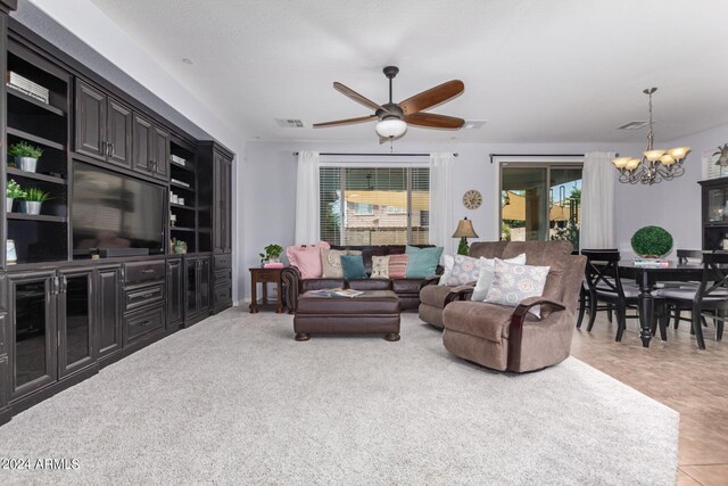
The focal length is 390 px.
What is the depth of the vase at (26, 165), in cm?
245.3
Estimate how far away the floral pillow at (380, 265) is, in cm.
578.9
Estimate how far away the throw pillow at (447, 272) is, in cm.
456.2
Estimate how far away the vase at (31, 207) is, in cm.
248.4
